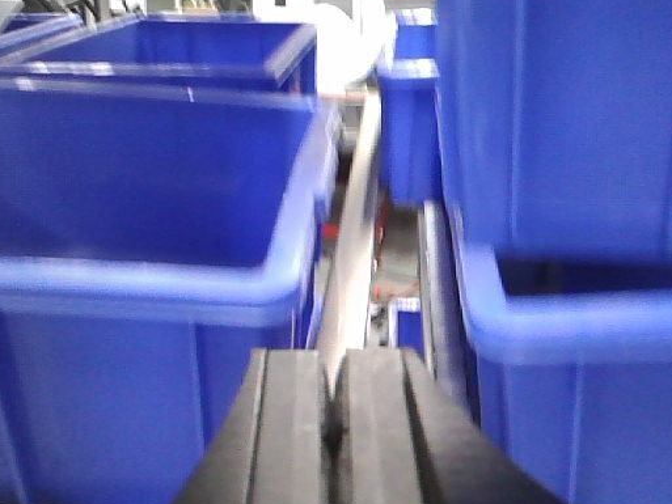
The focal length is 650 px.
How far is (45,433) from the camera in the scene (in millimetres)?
320

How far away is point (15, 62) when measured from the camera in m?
0.77

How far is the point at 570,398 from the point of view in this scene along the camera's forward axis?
0.28 metres

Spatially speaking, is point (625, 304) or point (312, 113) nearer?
point (625, 304)

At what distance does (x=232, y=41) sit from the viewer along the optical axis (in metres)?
1.08

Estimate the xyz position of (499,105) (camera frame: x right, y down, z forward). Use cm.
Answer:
(7.3, -6.6, 28.9)

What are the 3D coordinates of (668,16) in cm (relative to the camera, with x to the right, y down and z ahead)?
(13.6, -9.7, 26.3)

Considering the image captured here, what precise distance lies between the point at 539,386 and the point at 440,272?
11.34 inches

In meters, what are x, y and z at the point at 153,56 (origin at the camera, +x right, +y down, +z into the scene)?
(-0.313, -0.337, 1.093)

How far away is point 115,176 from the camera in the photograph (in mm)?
591

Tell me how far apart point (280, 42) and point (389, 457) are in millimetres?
1051

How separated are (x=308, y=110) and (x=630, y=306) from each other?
0.35 metres

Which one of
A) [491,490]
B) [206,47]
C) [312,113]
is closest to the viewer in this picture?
[491,490]

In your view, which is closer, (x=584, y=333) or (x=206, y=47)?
(x=584, y=333)

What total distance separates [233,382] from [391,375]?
0.20m

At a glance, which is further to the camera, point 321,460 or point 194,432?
point 194,432

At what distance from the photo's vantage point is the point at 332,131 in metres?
0.49

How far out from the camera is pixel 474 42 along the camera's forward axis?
277 millimetres

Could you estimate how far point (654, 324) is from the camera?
0.849ft

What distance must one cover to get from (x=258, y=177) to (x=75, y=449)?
0.31m

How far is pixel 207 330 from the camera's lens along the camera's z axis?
28.1 centimetres

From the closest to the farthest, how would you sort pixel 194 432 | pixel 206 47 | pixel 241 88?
pixel 194 432
pixel 241 88
pixel 206 47

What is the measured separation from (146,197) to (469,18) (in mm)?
401
